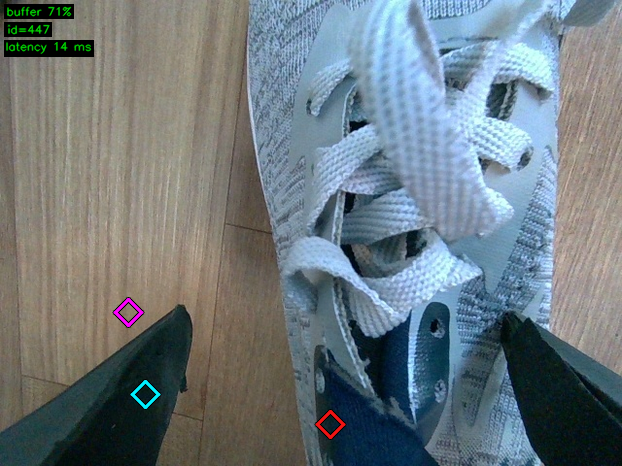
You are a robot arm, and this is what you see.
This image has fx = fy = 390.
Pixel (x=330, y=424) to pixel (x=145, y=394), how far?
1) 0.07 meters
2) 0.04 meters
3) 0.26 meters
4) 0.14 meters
2
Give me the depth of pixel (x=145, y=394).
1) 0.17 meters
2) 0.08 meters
2
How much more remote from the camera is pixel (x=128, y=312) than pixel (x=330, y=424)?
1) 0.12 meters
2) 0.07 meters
1
